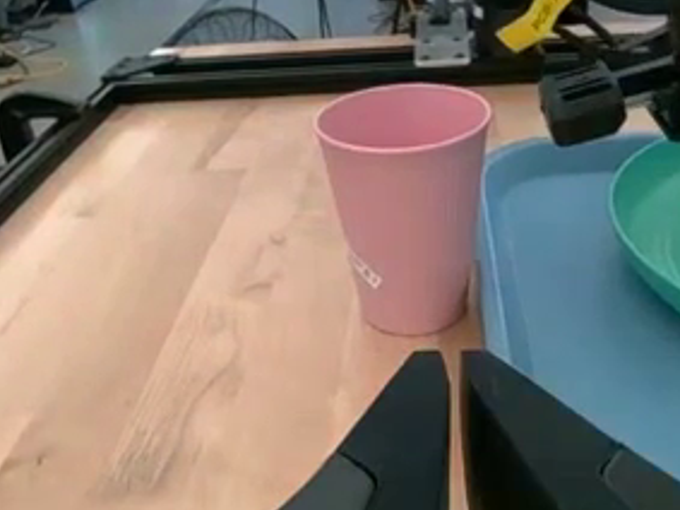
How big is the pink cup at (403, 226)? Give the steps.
Real size: about 12.4 cm
Edges: (403, 85), (403, 333)
Size in the image = 333 - 85 = 248 px
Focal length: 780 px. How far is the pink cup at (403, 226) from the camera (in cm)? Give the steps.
Depth = focal length * real size / size in the image = 780 * 12.4 / 248 = 39.0 cm
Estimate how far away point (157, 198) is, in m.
0.557
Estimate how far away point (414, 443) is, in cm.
7.6
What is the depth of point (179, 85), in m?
0.728
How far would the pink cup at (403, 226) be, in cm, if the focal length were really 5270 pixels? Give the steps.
Depth = focal length * real size / size in the image = 5270 * 12.4 / 248 = 263.5 cm
